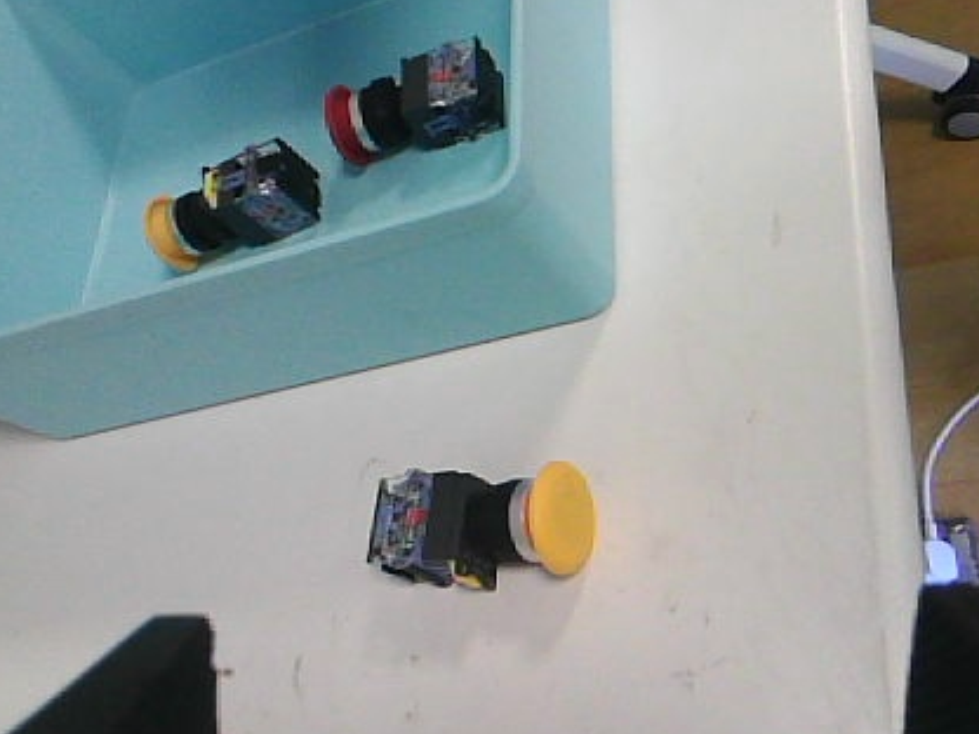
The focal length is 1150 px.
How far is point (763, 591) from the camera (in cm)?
37.7
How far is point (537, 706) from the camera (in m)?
0.39
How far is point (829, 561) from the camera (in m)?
0.37
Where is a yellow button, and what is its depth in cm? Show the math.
Position in the image: (558, 511)
Endpoints: (561, 462), (561, 575)
Apparent size = 575 - 462 = 113 px
Actual size: about 3.8 cm
Depth = focal length * actual size / apparent size = 1150 * 3.8 / 113 = 38.7 cm
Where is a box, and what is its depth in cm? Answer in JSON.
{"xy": [177, 31], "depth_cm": 63.2}
